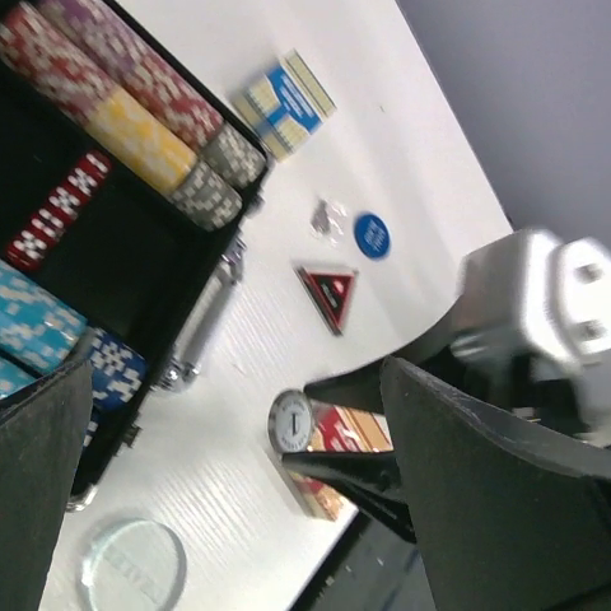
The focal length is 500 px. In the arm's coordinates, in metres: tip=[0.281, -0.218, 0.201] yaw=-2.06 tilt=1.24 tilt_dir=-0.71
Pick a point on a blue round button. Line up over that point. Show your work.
Blue round button: pixel (371, 232)
Going straight down, the gripper lands at: (71, 413)
Error right in the picture ≈ 0.279 m
Error up in the picture ≈ 0.191 m
Picture right, in the arm's axes = (cos(yaw), sin(yaw)) = (cos(-2.06), sin(-2.06)) = (-0.470, -0.883)
Picture up, in the arm's axes = (-sin(yaw), cos(yaw)) = (0.883, -0.470)
Move = error right × picture right + error up × picture up = 0.279 × (-0.470, -0.883) + 0.191 × (0.883, -0.470) = (0.038, -0.336) m
New position = tip + move = (0.281, -0.218) + (0.038, -0.336) = (0.319, -0.554) m
Length of the move = √(0.038² + (-0.336)²) = 0.338 m
Lined up to begin with (within 0.02 m)? 0.338 ≥ 0.02, so no
